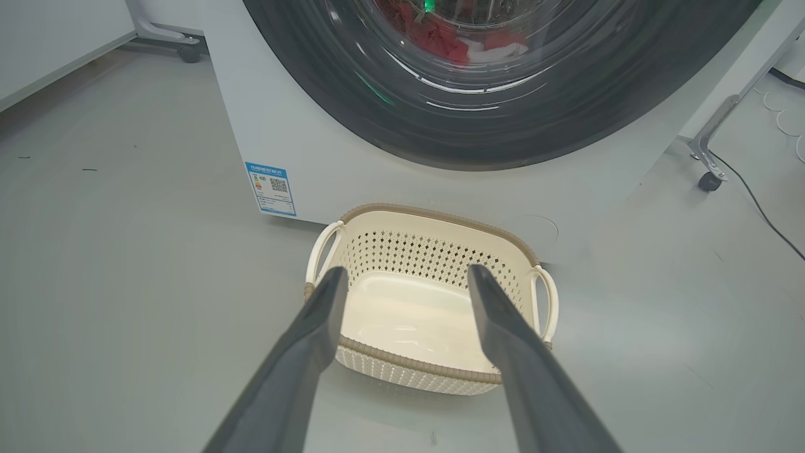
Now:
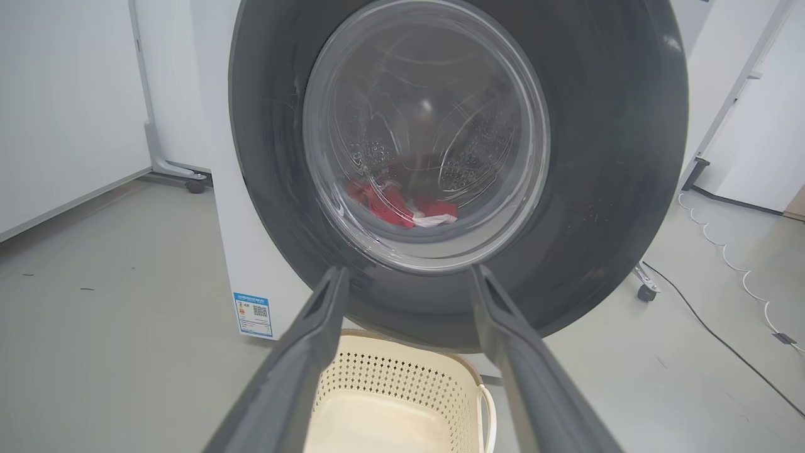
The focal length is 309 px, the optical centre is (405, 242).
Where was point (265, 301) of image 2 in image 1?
[283, 172]
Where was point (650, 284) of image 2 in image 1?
[717, 171]
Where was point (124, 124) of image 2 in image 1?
out of view
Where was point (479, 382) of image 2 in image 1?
[535, 263]
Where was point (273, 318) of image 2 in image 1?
[294, 194]
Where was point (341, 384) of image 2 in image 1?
[374, 265]
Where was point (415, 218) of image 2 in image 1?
[471, 51]
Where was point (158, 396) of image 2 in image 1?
[182, 276]
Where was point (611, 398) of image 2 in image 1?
[662, 288]
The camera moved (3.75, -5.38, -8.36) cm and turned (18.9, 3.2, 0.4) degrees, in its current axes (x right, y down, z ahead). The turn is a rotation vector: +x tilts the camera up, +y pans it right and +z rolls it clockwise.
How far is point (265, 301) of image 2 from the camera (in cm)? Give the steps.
Same point in image 1: (283, 172)
Lens distortion: small
Corrected for the turn = (283, 172) rotated by (-18.9, -3.2, -0.4) degrees = (265, 276)
Disparity in y = 276 - 301 = -25 px
Pixels from centre = 276 - 242 = 34 px
Depth = (focal length * move down - pixels from centre * move ahead) / disparity = (309 * (-5.38) - 34 * (-8.36)) / (-25) = (-1662.42 - (-284.24)) / (-25) = -1378.18 / (-25) = 55.1 cm
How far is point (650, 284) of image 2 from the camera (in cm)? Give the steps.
Same point in image 1: (717, 171)
Lens distortion: too large to triangulate
Estimated depth ≈ 100.2 cm
